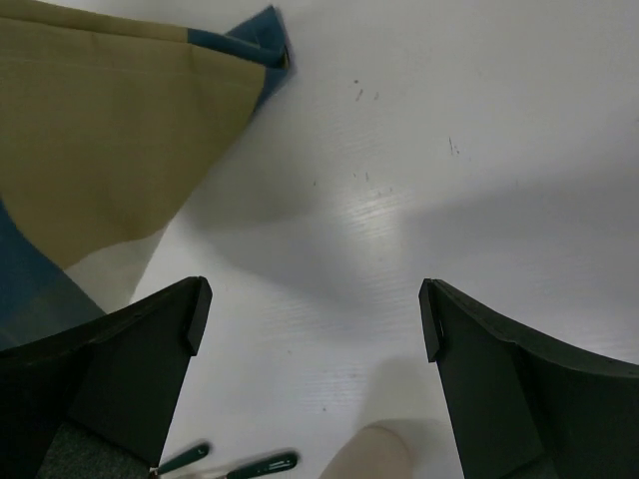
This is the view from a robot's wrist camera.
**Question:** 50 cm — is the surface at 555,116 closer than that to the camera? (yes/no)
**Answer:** yes

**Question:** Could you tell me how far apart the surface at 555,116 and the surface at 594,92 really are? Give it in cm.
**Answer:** About 2.7 cm apart.

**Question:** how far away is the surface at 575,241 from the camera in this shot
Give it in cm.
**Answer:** About 27.7 cm.

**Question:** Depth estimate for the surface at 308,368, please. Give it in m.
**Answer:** Its depth is about 0.363 m.

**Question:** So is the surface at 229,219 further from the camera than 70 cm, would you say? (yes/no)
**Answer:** no

